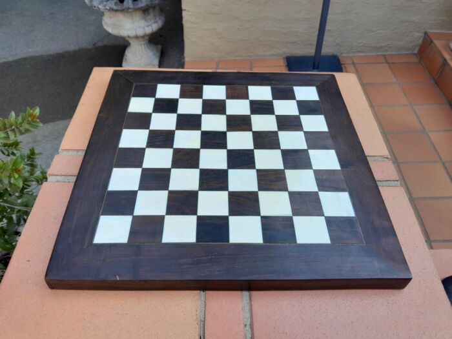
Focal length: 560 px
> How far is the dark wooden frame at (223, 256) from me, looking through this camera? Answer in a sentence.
From the viewpoint of this photo, the dark wooden frame at (223, 256) is 79.4 cm away.
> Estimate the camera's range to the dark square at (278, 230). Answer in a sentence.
The dark square at (278, 230) has a depth from the camera of 82.3 cm.
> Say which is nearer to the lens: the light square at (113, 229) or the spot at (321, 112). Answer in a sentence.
Of the two, the light square at (113, 229) and the spot at (321, 112), the one nearest the camera is the light square at (113, 229).
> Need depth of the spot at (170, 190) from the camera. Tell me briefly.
The spot at (170, 190) sits 87.0 cm from the camera.
